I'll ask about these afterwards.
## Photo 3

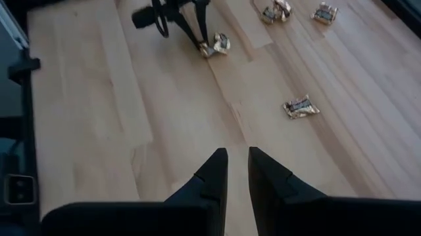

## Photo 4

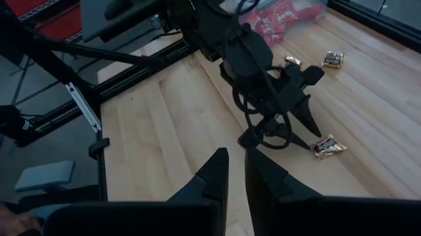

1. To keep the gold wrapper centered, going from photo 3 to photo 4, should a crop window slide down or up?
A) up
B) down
B
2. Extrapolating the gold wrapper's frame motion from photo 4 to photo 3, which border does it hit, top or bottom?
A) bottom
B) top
B
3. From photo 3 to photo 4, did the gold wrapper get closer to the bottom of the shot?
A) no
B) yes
B
